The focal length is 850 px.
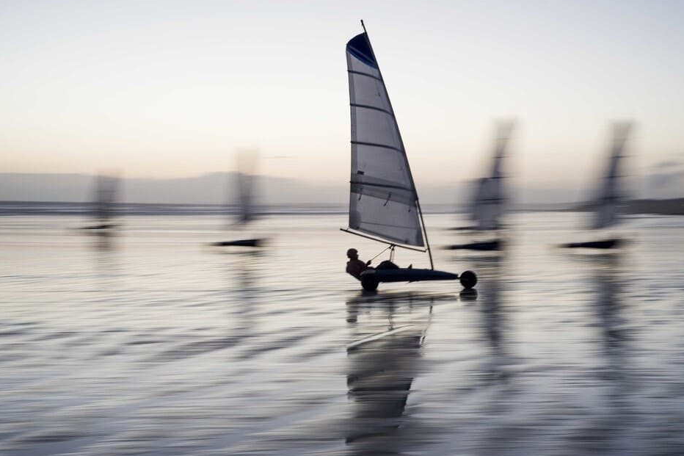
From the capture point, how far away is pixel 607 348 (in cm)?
1382

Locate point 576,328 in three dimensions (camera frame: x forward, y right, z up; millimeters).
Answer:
(16169, 4488, -1925)

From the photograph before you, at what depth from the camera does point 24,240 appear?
50159 mm

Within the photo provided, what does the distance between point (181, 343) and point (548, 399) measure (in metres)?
6.81

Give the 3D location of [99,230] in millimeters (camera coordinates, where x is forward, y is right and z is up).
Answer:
(66965, -19122, -238)

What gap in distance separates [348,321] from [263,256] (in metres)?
21.9

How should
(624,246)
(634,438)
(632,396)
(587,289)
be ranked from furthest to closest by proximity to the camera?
(624,246)
(587,289)
(632,396)
(634,438)

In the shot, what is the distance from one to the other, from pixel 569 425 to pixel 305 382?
373cm

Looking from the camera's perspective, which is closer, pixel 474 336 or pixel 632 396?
pixel 632 396

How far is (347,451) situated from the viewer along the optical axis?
8018mm

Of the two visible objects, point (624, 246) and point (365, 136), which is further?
point (624, 246)

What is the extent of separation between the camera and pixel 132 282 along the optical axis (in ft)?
84.3

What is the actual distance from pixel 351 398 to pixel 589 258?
29401mm

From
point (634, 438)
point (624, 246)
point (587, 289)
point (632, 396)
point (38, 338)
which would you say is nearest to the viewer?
point (634, 438)

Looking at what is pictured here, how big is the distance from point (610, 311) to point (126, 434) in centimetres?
1302

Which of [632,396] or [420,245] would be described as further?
[420,245]

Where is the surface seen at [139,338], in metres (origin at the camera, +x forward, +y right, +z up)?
(14.95, -3.58, -1.96)

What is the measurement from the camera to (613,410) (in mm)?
9533

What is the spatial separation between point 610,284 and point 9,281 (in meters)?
18.0

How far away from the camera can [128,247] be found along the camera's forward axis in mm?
45217

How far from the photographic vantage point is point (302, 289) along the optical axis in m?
23.9

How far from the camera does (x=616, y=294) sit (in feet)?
72.9

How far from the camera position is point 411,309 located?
64.4 feet
